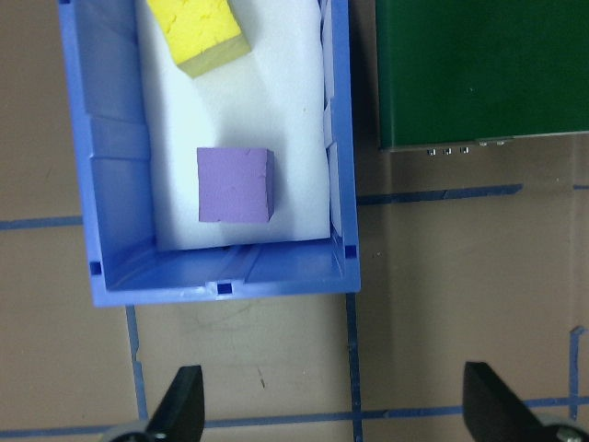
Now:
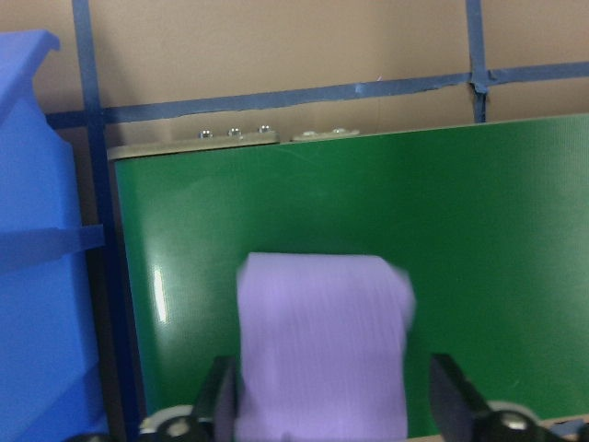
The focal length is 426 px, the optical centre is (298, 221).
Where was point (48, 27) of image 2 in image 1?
out of view
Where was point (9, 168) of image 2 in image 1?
out of view
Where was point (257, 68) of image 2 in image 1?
out of view
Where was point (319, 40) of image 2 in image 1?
out of view
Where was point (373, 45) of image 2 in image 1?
out of view
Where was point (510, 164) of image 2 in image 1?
out of view
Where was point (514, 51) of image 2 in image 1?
out of view
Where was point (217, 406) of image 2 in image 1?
on the gripper
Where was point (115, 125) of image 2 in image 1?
out of view
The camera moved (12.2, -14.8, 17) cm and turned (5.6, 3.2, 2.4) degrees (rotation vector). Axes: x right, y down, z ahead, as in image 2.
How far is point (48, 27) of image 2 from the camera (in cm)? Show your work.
In image 1: out of view, so can't triangulate
Estimated depth ≈ 25.6 cm
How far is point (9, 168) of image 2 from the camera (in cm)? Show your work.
In image 1: out of view, so can't triangulate
Estimated depth ≈ 18.0 cm
